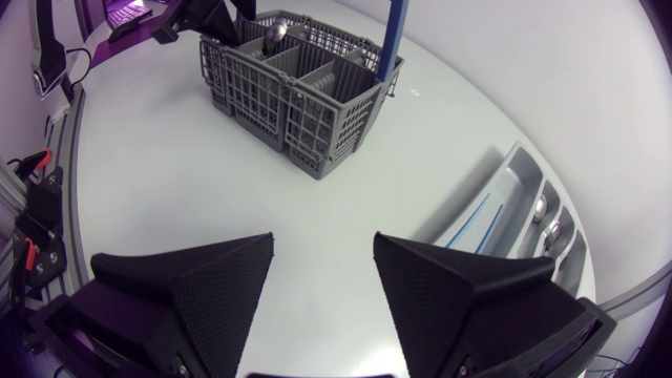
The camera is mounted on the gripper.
the organizer at (517, 172)/the basket at (305, 100) closer to camera ... basket
the spot at (285, 116) camera depth (cm) ... 24.1
the spot at (378, 80) z-depth (cm) ... 22.7
